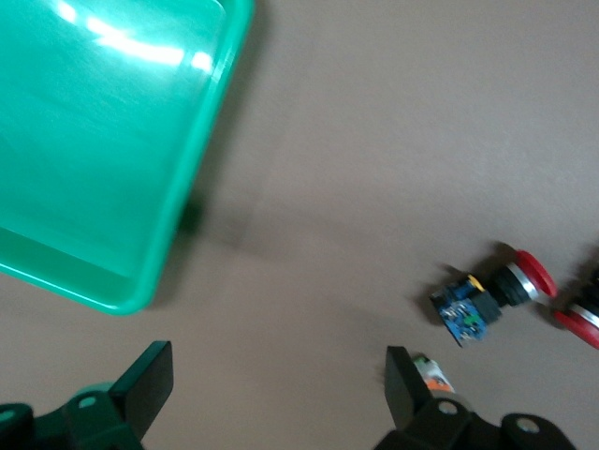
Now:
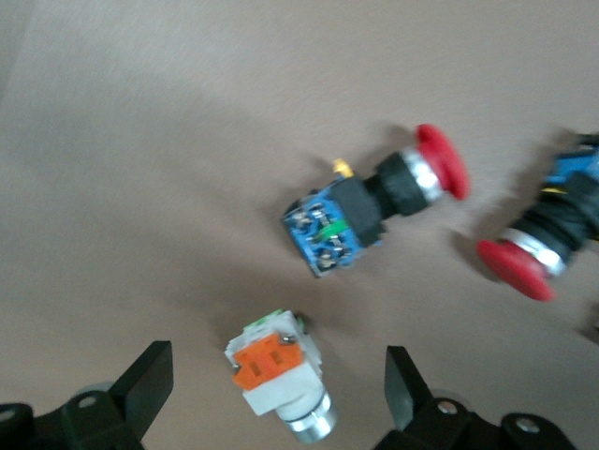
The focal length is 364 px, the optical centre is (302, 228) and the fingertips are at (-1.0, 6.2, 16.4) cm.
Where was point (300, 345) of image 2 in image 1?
[450, 386]
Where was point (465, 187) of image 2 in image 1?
[553, 288]
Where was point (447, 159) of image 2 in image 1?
[542, 274]
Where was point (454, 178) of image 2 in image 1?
[546, 285]
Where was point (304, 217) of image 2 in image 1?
[453, 313]
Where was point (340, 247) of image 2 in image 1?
[474, 329]
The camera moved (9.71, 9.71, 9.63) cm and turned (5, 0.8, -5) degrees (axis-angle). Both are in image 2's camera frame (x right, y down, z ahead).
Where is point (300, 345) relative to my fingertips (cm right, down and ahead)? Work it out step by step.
In image 1: (450, 386)
Lens distortion: small
With the camera's turn undone = (450, 386) rotated by (-5, -0.8, 5) degrees = (434, 437)
Parallax in x = 434 - 300 = 134 px
Pixels from centre = 434 - 302 = 132 px
Depth = (focal length × move right - pixels from centre × move ahead) / parallax = (364 × 9.71 - 132 × 9.63) / 134 = (3534.44 - 1271.16) / 134 = 2263.28 / 134 = 16.9 cm
Right of the camera = (x - centre x) × depth / focal length = (300 - 302) × 16.9 / 364 = -0.1 cm
Down from the camera = (y - centre y) × depth / focal length = (345 - 228) × 16.9 / 364 = 5.4 cm
From the fingertips = (right, down, depth) - fingertips = (-0.1, 5.4, 16.9) - (-1.0, 6.2, 16.4) = (0.9, -0.8, 0.5) cm
Would closing now pinch that exact spot? maybe
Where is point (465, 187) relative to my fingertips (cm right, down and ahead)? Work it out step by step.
In image 1: (553, 288)
Lens distortion: small
With the camera's turn undone = (553, 288) rotated by (-5, -0.8, 5) degrees = (543, 342)
Parallax in y = 342 - 187 = 155 px
Pixels from centre = 342 - 228 = 114 px
Depth = (focal length × move down - pixels from centre × move ahead) / parallax = (364 × 9.71 - 114 × 9.63) / 155 = (3534.44 - 1097.82) / 155 = 2436.62 / 155 = 15.7 cm
Right of the camera = (x - centre x) × depth / focal length = (465 - 302) × 15.7 / 364 = 7.0 cm
Down from the camera = (y - centre y) × depth / focal length = (187 - 228) × 15.7 / 364 = -1.8 cm
From the fingertips = (right, down, depth) - fingertips = (7.0, -1.8, 15.7) - (-1.0, 6.2, 16.4) = (8.0, -8.0, -0.7) cm
Would closing now pinch that exact spot? no
